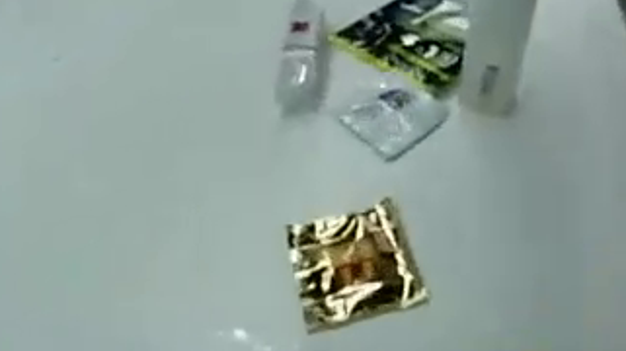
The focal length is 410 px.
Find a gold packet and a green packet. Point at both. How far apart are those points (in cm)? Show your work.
Gold packet: pixel (353, 264), depth ≈ 21.6 cm
Green packet: pixel (410, 36), depth ≈ 32.3 cm
Gap in the image plane ≈ 18.7 cm
Depth gap = 32.3 - 21.6 = 10.7 cm
Straight-line distance = √(gap in the image plane² + depth gap²) = √(18.7² + 10.7²) = 21.5 cm
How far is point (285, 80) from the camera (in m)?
0.28
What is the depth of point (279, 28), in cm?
36.3
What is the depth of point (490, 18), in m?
0.20
